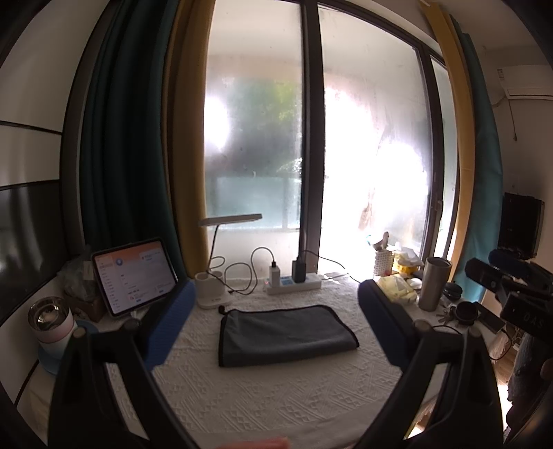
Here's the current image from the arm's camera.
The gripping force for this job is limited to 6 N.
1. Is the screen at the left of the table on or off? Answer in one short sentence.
The screen is on.
2. distance from camera to pixel x=213, y=48? Measure in millimetres.
623
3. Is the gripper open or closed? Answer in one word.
Open
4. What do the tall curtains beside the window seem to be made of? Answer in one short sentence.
They seem to be made of fabric.
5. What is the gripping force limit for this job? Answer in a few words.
6 N
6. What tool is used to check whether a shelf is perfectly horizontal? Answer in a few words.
A spirit level
